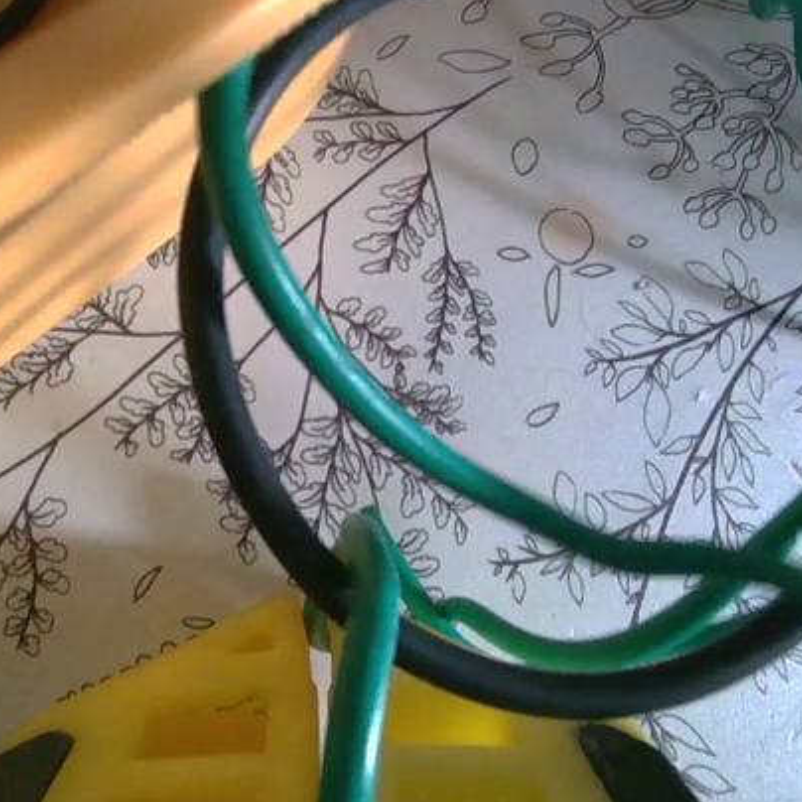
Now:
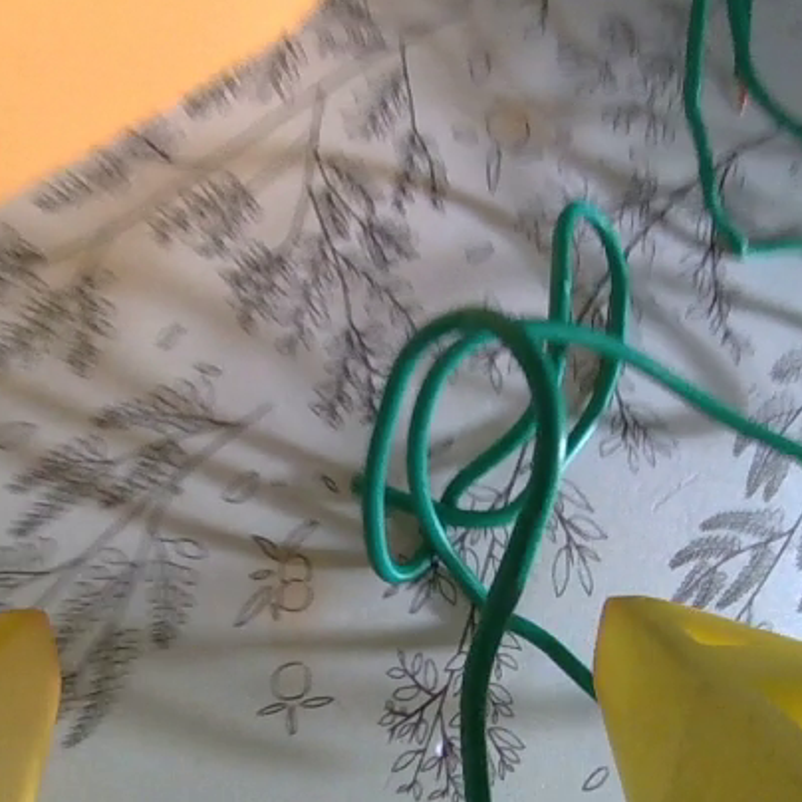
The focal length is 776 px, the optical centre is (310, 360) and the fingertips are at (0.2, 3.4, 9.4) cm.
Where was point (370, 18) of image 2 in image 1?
[379, 106]
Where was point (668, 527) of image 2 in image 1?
out of view
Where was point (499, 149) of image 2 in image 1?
[557, 267]
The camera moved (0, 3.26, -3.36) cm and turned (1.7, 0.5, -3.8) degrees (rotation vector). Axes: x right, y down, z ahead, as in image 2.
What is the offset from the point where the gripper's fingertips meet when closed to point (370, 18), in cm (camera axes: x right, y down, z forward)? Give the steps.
Same point in image 1: (379, 106)
Lens distortion: small
Corrected for the turn = (379, 106) rotated by (-1.7, -0.5, 3.8) degrees = (387, 136)
Disparity in y = 136 - 18 = 118 px
Pixels from centre = 136 - 360 = -224 px
Depth = (focal length × move down - pixels from centre × move ahead) / disparity = (776 × 3.26 - (-224) × (-3.36)) / 118 = (2529.76 - 752.64) / 118 = 1777.12 / 118 = 15.1 cm
Right of the camera = (x - centre x) × depth / focal length = (370 - 310) × 15.1 / 776 = 1.2 cm
Down from the camera = (y - centre y) × depth / focal length = (18 - 360) × 15.1 / 776 = -6.7 cm
Offset = (right, down, depth) - fingertips = (1.2, -6.7, 15.1) - (0.2, 3.4, 9.4) = (1.0, -10.1, 5.7) cm
Between the fingers? no
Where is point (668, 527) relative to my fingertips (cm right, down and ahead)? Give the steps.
Same point in image 1: out of view, so can't triangulate
Depth by eye ≈ 13.7 cm
Right of the camera = (x - centre x) × depth / focal length = (668 - 310) × 13.7 / 776 = 6.3 cm
Down from the camera = (y - centre y) × depth / focal length = (527 - 360) × 13.7 / 776 = 2.9 cm
Offset = (right, down, depth) - fingertips = (6.3, 2.9, 13.7) - (0.2, 3.4, 9.4) = (6.1, -0.5, 4.3) cm
Between the fingers? no
